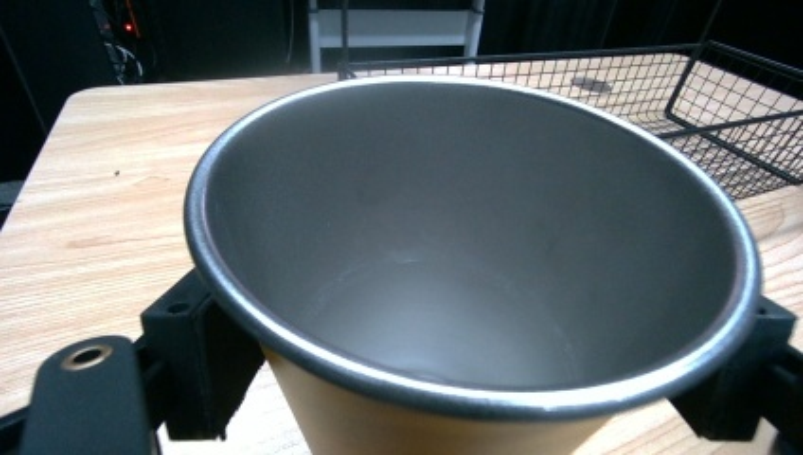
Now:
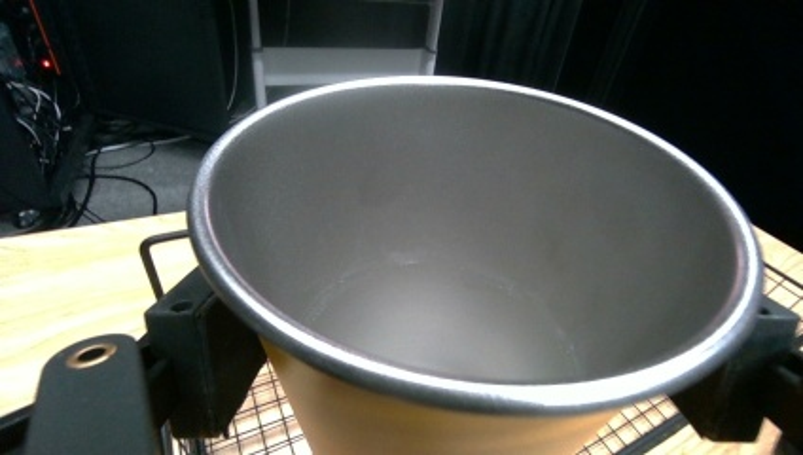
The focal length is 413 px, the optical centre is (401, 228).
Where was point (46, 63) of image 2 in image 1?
[128, 27]
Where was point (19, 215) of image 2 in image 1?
hidden
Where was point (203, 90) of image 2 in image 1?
[266, 47]
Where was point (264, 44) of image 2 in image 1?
[319, 6]
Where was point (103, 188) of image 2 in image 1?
hidden
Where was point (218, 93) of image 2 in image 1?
[280, 50]
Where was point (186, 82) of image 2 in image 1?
[251, 40]
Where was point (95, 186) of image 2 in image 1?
hidden
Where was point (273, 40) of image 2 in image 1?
[328, 2]
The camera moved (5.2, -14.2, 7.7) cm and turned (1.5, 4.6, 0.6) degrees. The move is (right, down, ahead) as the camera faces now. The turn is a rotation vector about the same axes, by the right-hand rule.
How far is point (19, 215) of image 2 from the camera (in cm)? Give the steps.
Same point in image 1: hidden, so can't triangulate
Estimated depth ≈ 112.9 cm
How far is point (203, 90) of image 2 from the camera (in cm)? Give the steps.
Same point in image 1: (266, 47)
Lens distortion: small
Corrected for the turn = (266, 47) rotated by (-1.5, -4.6, -0.6) degrees = (228, 56)
Shift in y = 56 − 90 = -34 px
Pixels from centre = 56 − 228 = -172 px
Depth = (focal length × move down − pixels from centre × move ahead) ÷ shift = (413 × (-14.2) − (-172) × 7.7) ÷ (-34) = (-5864.6 − (-1324.4)) ÷ (-34) = -4540.2 ÷ (-34) = 133.5 cm
